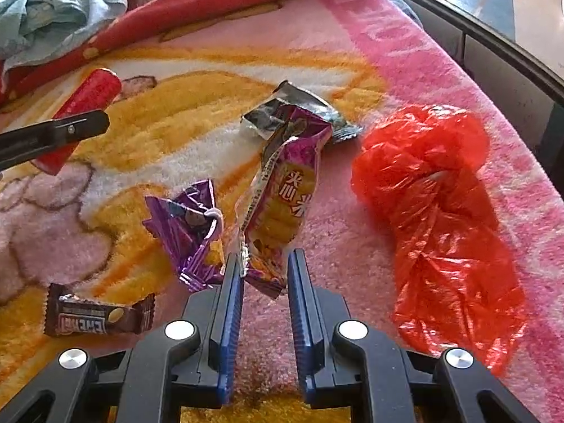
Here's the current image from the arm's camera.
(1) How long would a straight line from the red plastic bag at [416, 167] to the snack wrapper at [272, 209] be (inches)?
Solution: 2.6 inches
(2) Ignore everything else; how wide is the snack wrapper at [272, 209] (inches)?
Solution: 0.9 inches
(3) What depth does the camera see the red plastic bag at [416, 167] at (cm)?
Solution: 14.2 centimeters
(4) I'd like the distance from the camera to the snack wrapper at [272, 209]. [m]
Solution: 0.133 meters
